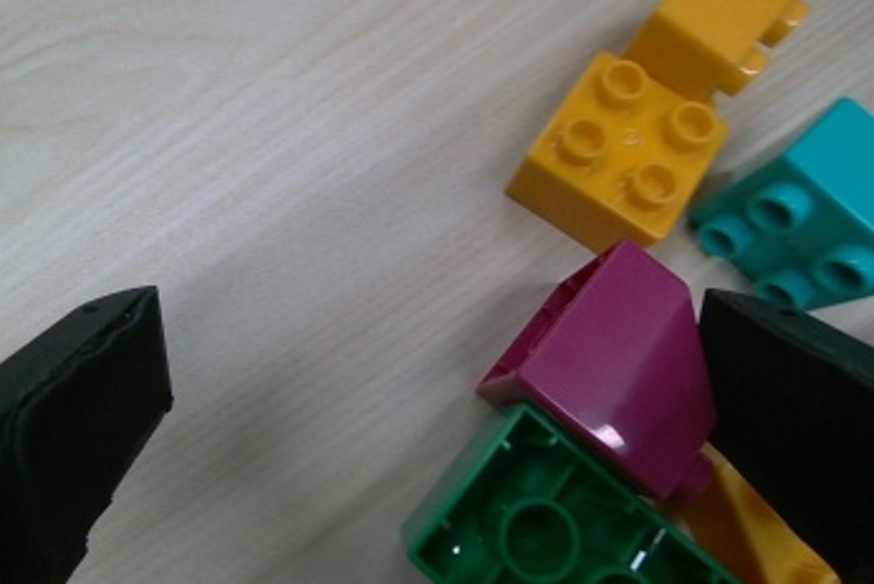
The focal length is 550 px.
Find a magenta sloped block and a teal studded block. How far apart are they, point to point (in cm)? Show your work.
Magenta sloped block: pixel (617, 362), depth ≈ 8.0 cm
Teal studded block: pixel (822, 206), depth ≈ 9.8 cm
Gap across the image ≈ 5.2 cm
Depth gap = 9.8 − 8.0 = 1.8 cm
Straight-line distance = √(gap across the image² + depth gap²) = √(5.2² + 1.8²) = 5.5 cm
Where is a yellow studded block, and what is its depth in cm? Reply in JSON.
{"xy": [617, 150], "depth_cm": 11.1}
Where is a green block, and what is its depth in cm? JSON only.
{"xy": [529, 514], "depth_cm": 7.9}
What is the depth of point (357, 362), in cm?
11.8
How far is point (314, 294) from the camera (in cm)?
12.2
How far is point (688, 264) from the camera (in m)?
0.125
